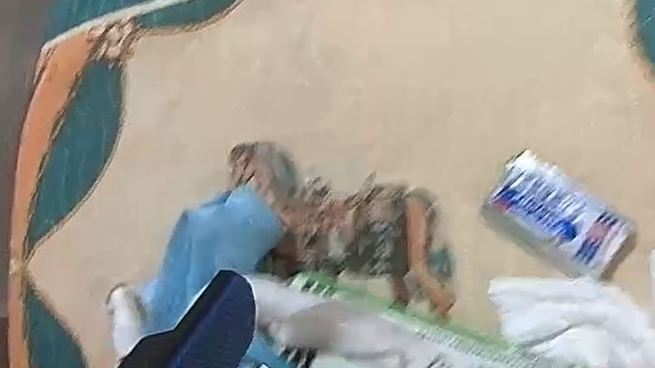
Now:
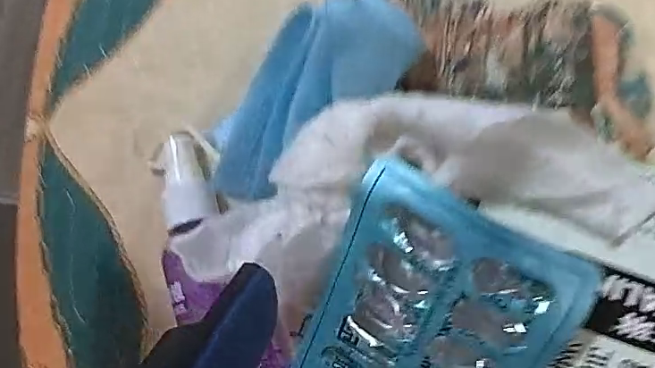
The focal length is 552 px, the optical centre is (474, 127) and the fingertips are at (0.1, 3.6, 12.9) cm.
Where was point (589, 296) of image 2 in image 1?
out of view
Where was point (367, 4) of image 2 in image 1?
[233, 203]
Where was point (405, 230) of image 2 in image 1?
out of view
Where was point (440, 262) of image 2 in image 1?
out of view
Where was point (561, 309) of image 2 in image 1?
out of view
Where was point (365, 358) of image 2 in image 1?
out of view
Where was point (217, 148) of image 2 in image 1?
[146, 304]
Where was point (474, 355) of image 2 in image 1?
out of view
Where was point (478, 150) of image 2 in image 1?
[298, 321]
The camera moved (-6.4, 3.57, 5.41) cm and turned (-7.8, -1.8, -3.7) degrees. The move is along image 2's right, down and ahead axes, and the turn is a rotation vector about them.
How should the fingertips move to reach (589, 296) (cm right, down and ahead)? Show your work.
Same point in image 1: out of view, so can't triangulate
Depth ≈ 13.5 cm
Right of the camera ≈ 2.9 cm
Down from the camera ≈ 4.3 cm
From the fingertips = (right, down, depth) − fingertips = (2.9, 4.3, 13.5) − (0.1, 3.6, 12.9) = (2.8, 0.7, 0.6) cm
If I closed now, would that point be between the fingertips? maybe
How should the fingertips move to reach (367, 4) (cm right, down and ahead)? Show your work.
Same point in image 1: (233, 203)
Lens distortion: too large to triangulate
Depth ≈ 16.7 cm
Right of the camera ≈ -3.3 cm
Down from the camera ≈ -3.9 cm
From the fingertips = (right, down, depth) − fingertips = (-3.3, -3.9, 16.7) − (0.1, 3.6, 12.9) = (-3.4, -7.5, 3.8) cm
If I closed now, would that point be between the fingertips? no
